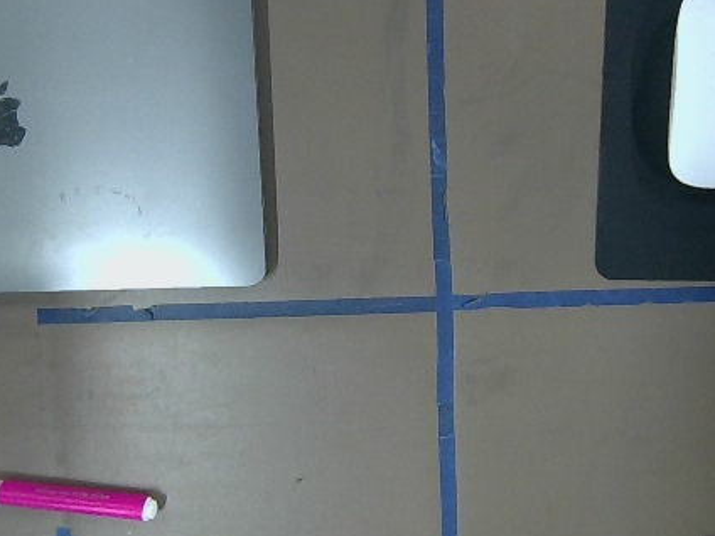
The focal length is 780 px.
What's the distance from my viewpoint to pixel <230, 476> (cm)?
49.9

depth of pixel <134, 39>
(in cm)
46.4

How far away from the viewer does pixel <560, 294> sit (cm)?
47.0

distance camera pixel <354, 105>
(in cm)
46.4

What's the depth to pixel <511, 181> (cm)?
46.3

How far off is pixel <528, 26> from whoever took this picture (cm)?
45.2

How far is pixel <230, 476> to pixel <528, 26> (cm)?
32.9

